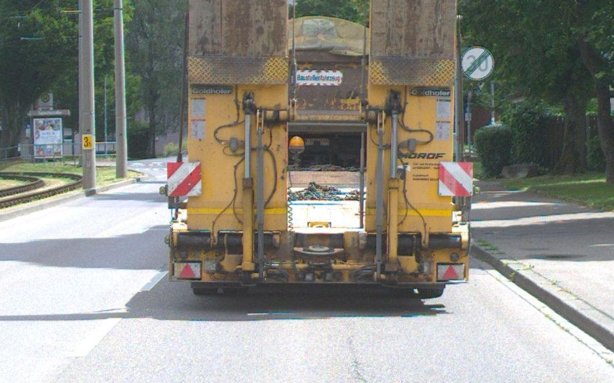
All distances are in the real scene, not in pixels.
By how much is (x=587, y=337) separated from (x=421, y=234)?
2.01 meters

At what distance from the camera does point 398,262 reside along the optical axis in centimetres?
1783

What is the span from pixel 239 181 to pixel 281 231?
1.78 ft

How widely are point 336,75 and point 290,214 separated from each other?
1116 cm

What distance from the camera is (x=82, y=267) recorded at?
24.4 metres

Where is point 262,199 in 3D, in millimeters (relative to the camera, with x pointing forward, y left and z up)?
(17697, 364, -65)

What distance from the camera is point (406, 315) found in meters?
18.2

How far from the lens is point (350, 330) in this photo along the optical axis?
17.0m

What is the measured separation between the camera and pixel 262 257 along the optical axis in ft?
58.0

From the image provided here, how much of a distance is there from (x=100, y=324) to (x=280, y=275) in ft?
5.08

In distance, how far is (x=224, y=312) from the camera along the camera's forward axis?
18.6 metres

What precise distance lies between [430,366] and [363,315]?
12.8ft

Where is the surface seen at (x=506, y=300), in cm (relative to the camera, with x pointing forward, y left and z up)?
(2001, -184, -100)

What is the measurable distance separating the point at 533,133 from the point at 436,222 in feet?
143

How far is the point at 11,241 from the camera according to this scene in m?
29.9

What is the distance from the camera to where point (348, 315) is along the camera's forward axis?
59.9 ft

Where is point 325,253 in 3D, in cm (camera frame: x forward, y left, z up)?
(1810, -16, -51)

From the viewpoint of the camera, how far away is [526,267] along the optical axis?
23411 millimetres
